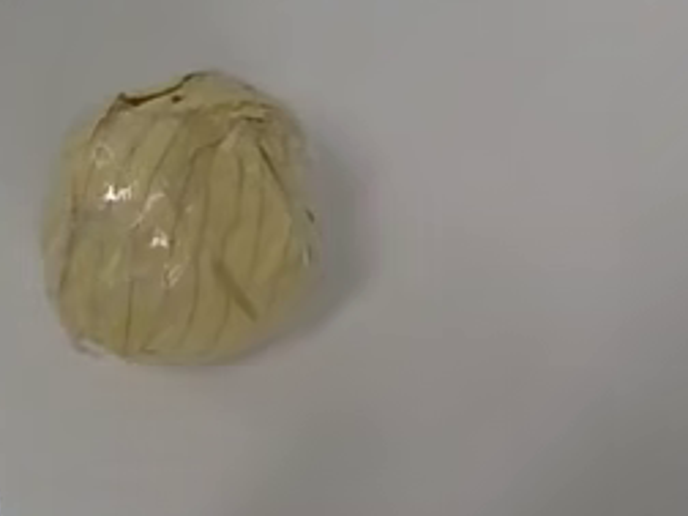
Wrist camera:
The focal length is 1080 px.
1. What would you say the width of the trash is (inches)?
2.3 inches
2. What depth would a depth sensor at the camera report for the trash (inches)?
8.6 inches
